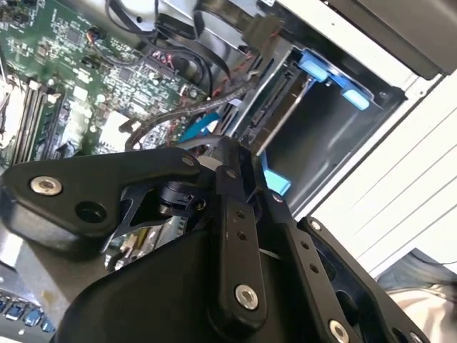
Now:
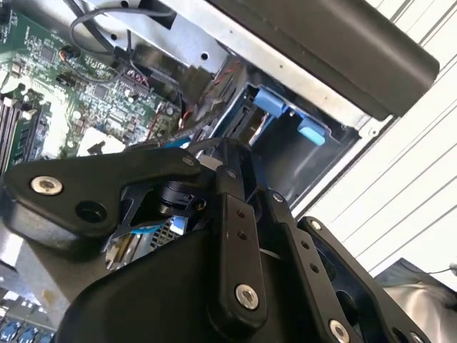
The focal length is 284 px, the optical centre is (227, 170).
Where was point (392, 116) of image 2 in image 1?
[440, 75]
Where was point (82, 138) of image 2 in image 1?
[105, 122]
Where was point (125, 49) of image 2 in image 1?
[151, 30]
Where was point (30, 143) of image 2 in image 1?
[53, 128]
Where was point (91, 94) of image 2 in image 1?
[115, 77]
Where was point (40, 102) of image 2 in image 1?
[64, 86]
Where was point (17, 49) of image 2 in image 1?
[43, 32]
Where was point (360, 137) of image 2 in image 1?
[406, 98]
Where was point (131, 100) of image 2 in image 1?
[155, 82]
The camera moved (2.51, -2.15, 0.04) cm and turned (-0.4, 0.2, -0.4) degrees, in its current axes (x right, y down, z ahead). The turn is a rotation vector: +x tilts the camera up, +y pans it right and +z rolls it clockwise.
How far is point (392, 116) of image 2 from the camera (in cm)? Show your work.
Same point in image 1: (440, 75)
Lens distortion: small
Corrected for the turn = (440, 75) rotated by (0.4, -0.2, 0.4) degrees = (440, 75)
Shift in x = 440 − 392 = 48 px
Pixels from centre = 440 − 227 = 213 px
Depth = (focal length × move right − pixels from centre × move ahead) / shift = (284 × 2.51 − 213 × 0.04) / 48 = (712.84 − 8.52) / 48 = 704.32 / 48 = 14.7 cm
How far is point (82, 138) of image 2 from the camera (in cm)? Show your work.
Same point in image 1: (105, 122)
Lens distortion: small
Corrected for the turn = (105, 122) rotated by (0.4, -0.2, 0.4) degrees = (104, 119)
Shift in x = 104 − 82 = 22 px
Pixels from centre = 104 − 227 = -123 px
Depth = (focal length × move right − pixels from centre × move ahead) / shift = (284 × 2.51 − (-123) × 0.04) / 22 = (712.84 − (-4.92)) / 22 = 717.76 / 22 = 32.6 cm
